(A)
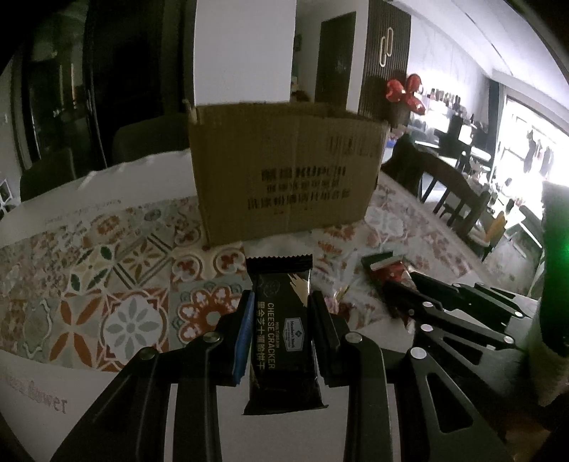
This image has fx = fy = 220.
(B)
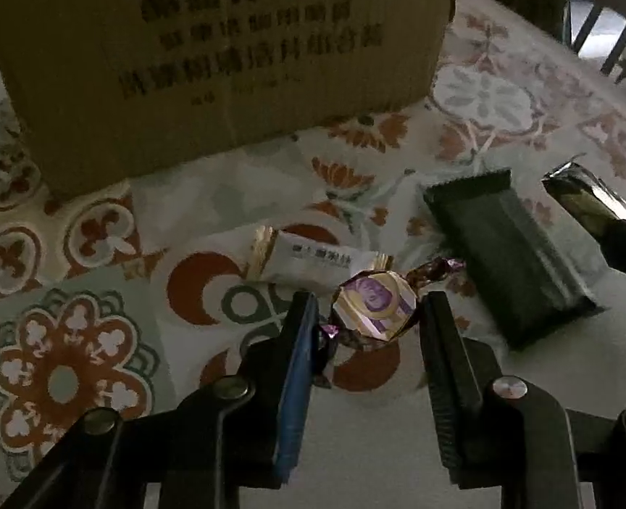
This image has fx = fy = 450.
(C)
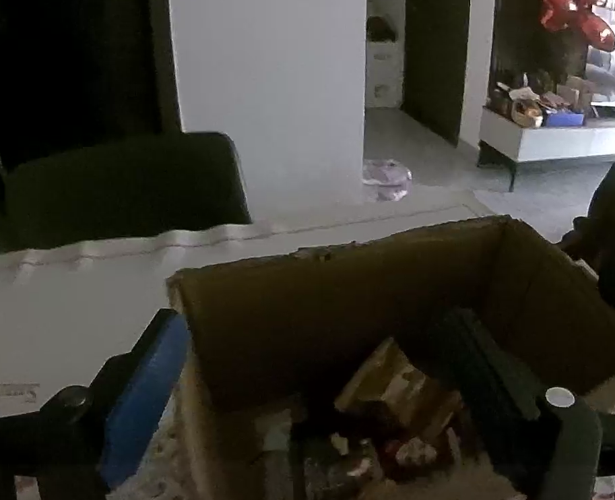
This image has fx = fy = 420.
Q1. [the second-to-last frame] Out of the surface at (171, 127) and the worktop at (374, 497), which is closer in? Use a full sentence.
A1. Of the worktop at (374, 497) and the surface at (171, 127), the one nearer the lens is the worktop at (374, 497).

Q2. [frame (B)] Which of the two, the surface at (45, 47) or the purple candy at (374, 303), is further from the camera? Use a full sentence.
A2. When the surface at (45, 47) and the purple candy at (374, 303) are compared by camera distance, the farther is the surface at (45, 47).

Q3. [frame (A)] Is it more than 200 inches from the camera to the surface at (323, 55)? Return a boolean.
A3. False

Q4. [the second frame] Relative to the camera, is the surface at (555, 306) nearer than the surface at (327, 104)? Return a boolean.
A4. True

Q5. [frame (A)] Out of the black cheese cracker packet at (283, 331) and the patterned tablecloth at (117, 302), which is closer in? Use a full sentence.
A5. From the camera's viewpoint, the closer of the black cheese cracker packet at (283, 331) and the patterned tablecloth at (117, 302) is the black cheese cracker packet.

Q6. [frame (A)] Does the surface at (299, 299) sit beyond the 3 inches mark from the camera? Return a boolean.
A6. True

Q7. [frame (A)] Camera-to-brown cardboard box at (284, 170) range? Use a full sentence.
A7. The camera is separated from the brown cardboard box at (284, 170) by 8.7 inches.

